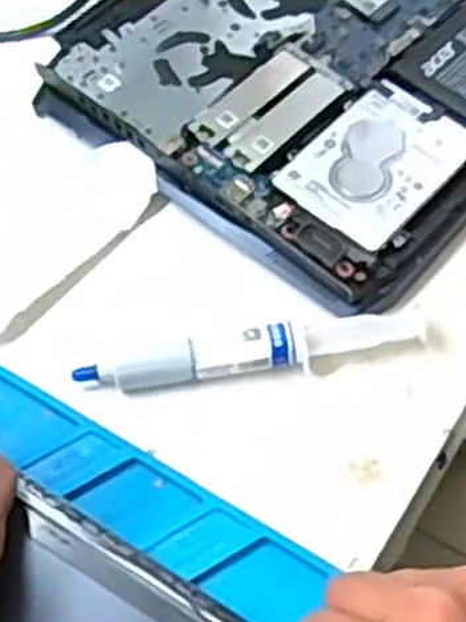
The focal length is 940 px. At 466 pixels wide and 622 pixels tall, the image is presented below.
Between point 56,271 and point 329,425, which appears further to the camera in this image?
point 56,271

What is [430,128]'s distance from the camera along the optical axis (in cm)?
51.6

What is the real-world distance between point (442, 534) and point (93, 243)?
0.81 m

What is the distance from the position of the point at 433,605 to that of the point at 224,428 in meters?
0.18

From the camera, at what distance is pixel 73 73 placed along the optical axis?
1.796ft

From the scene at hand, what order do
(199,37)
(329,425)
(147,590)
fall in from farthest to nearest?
1. (199,37)
2. (329,425)
3. (147,590)

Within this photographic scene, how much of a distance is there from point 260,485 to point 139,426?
65 mm

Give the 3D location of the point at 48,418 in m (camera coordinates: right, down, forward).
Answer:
(-0.088, 0.052, 0.449)

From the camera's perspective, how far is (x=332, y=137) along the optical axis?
1.687 ft

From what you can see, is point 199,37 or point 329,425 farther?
point 199,37

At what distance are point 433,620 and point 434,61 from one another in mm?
352

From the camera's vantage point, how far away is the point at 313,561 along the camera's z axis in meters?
0.41

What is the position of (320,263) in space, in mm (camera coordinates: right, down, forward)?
(44, -24, 472)

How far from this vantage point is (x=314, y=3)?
1.894ft

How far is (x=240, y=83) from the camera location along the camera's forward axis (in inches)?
21.14

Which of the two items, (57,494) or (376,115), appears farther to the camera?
(376,115)

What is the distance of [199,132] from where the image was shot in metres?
0.52

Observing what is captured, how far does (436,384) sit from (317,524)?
0.09 metres

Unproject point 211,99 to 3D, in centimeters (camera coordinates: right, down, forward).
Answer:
(-1.2, -11.8, 53.1)

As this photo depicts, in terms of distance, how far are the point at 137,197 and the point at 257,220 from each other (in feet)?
0.24

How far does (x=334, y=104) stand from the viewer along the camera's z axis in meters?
0.53

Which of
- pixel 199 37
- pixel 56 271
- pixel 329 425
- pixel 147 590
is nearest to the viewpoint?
pixel 147 590

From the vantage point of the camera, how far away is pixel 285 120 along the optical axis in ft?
1.71
